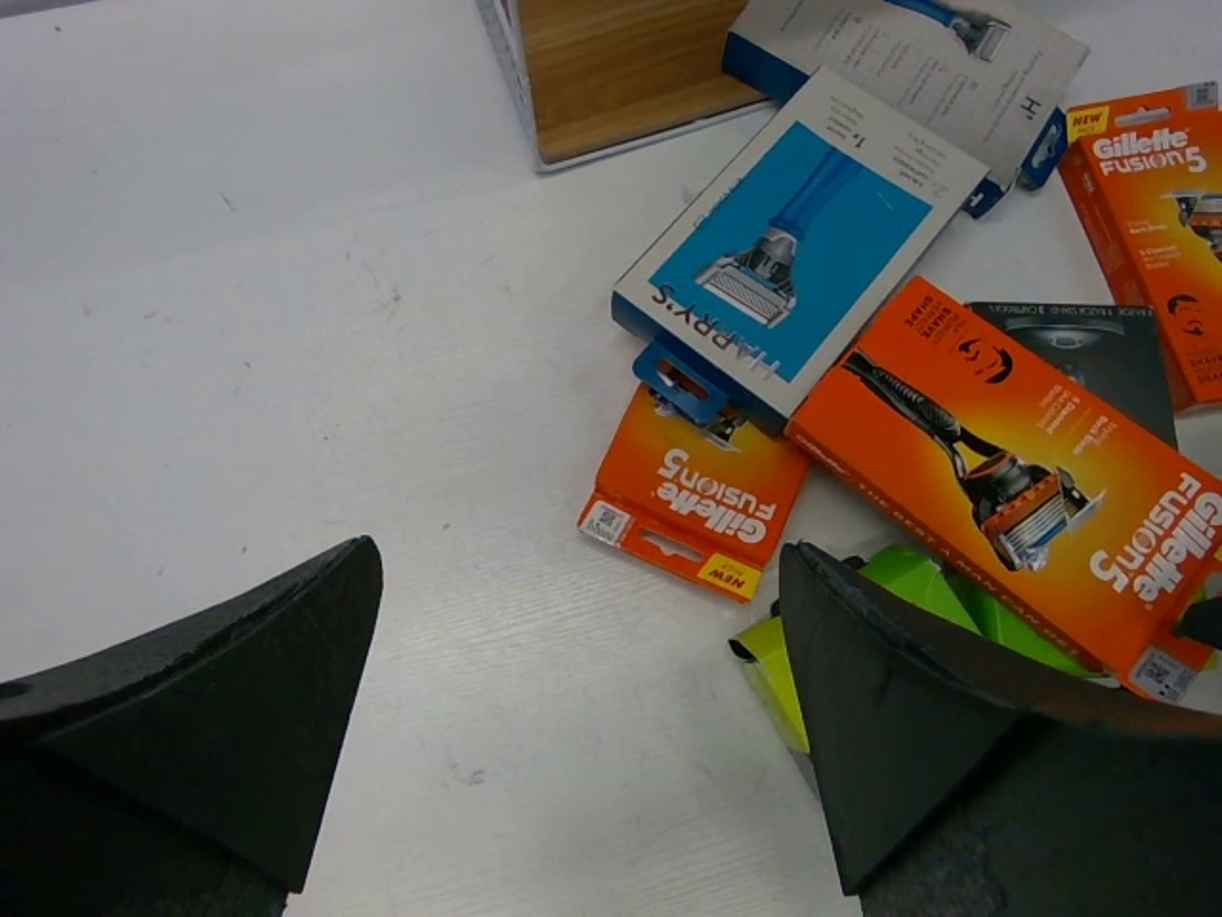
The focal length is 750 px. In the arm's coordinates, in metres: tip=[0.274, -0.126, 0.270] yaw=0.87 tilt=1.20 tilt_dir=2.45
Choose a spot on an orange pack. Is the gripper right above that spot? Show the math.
Orange pack: at (1037, 488)
Where the gripper would land: (607, 653)
Error right in the picture ≈ 0.192 m
Error up in the picture ≈ 0.067 m
Picture right, in the arm's axes = (cos(yaw), sin(yaw)) = (cos(0.87), sin(0.87)) = (0.645, 0.764)
Picture up, in the arm's axes = (-sin(yaw), cos(yaw)) = (-0.764, 0.645)
Move = error right × picture right + error up × picture up = 0.192 × (0.645, 0.764) + 0.067 × (-0.764, 0.645) = (0.073, 0.190) m
Target = tip + move = (0.274, -0.126) + (0.073, 0.190) = (0.347, 0.064) m
Distance to move = √(0.073² + 0.190²) = 0.204 m
Lined up (within 0.02 m)? 0.204 ≥ 0.02, so no
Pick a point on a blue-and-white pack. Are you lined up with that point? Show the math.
Blue-and-white pack: at (783, 258)
Where the gripper would land: (607, 653)
Error right in the picture ≈ 0.089 m
Error up in the picture ≈ 0.195 m
Picture right, in the arm's axes = (cos(yaw), sin(yaw)) = (cos(0.87), sin(0.87)) = (0.645, 0.764)
Picture up, in the arm's axes = (-sin(yaw), cos(yaw)) = (-0.764, 0.645)
Move = error right × picture right + error up × picture up = 0.089 × (0.645, 0.764) + 0.195 × (-0.764, 0.645) = (-0.092, 0.194) m
Target = tip + move = (0.274, -0.126) + (-0.092, 0.194) = (0.182, 0.068) m
Distance to move = √((-0.092)² + 0.194²) = 0.215 m
Lined up (within 0.02 m)? 0.215 ≥ 0.02, so no
